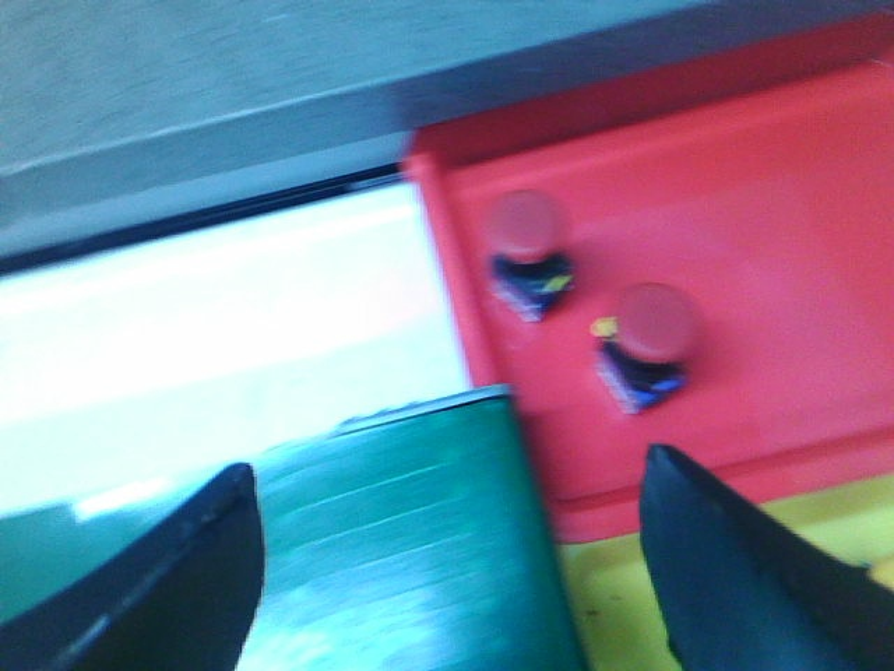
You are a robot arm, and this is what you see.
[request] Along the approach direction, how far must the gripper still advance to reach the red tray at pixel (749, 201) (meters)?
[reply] Around 0.305 m to go.
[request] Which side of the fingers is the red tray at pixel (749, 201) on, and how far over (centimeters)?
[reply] Estimate: 17.3 cm right.
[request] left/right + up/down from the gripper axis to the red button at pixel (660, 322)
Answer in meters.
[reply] The gripper should go 0.090 m right and 0.035 m down.
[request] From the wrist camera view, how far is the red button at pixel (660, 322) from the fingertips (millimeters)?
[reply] About 207 mm straight-line.
